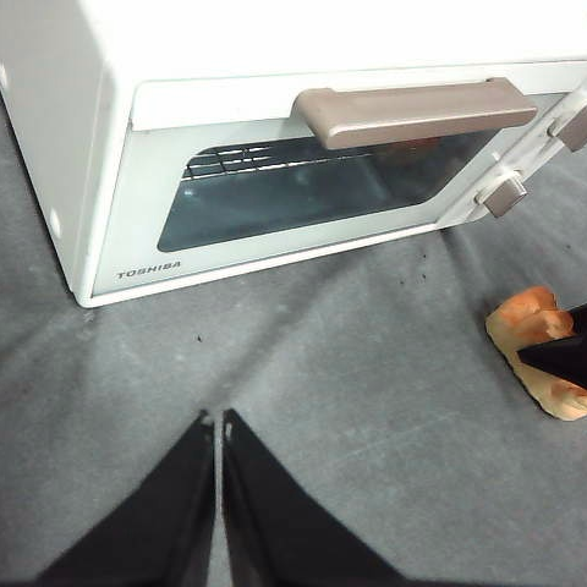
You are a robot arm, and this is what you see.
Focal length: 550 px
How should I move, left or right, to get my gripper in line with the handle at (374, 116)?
right
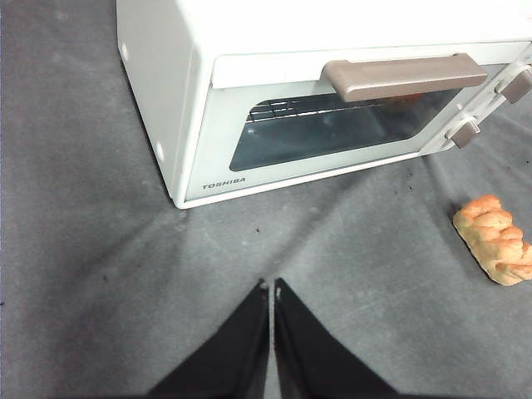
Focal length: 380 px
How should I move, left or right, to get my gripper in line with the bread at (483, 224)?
right
